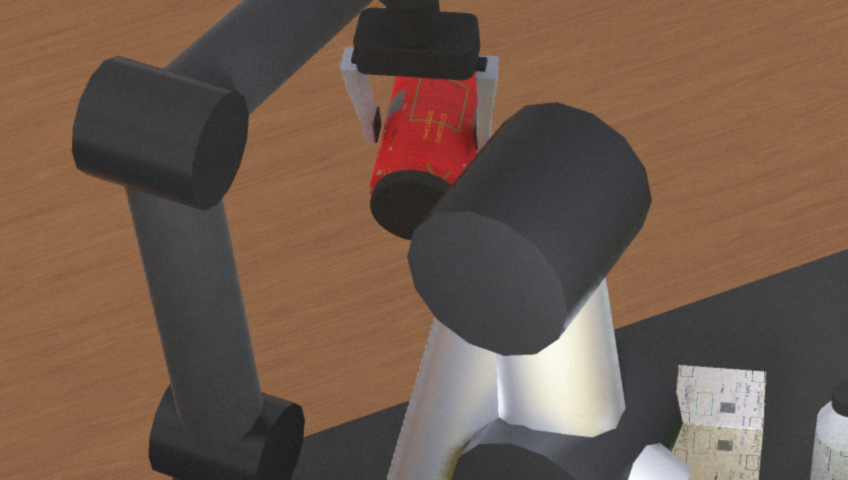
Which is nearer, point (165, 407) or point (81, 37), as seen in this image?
point (165, 407)

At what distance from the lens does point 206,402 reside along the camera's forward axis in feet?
8.06

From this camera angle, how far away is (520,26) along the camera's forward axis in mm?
4164

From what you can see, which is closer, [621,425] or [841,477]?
[621,425]

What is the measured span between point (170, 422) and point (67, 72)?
1630mm

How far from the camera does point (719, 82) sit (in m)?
4.08

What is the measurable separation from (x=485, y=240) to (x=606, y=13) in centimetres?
228.7

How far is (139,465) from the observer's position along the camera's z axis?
355.7 centimetres

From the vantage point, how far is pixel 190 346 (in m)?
2.40

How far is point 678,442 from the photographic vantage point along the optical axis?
8.135 ft

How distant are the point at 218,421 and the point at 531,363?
533mm

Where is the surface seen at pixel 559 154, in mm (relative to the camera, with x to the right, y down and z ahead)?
(83, -52, 1959)

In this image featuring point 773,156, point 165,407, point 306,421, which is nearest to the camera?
point 165,407

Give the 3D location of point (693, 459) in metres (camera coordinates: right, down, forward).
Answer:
(0.209, 0.170, 2.490)

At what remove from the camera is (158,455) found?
2532 millimetres

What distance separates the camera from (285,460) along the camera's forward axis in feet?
8.37

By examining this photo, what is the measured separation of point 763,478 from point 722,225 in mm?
1220

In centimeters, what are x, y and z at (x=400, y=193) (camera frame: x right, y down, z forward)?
(-2.0, -4.0, 274.4)

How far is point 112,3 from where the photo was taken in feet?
13.79

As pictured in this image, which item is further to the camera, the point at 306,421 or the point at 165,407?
the point at 306,421

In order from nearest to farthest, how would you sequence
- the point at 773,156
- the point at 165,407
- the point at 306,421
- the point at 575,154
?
the point at 575,154, the point at 165,407, the point at 306,421, the point at 773,156

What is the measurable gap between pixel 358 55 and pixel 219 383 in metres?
0.38

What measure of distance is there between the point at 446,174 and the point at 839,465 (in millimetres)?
419
